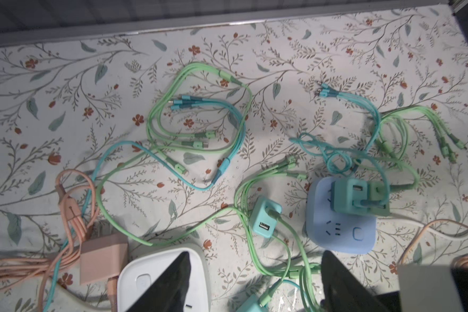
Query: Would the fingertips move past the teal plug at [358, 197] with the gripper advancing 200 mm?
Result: Yes.
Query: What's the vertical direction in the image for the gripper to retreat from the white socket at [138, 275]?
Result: Up.
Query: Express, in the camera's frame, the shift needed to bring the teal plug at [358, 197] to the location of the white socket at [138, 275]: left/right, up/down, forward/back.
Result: Left by 264 mm, down by 85 mm, back by 7 mm.
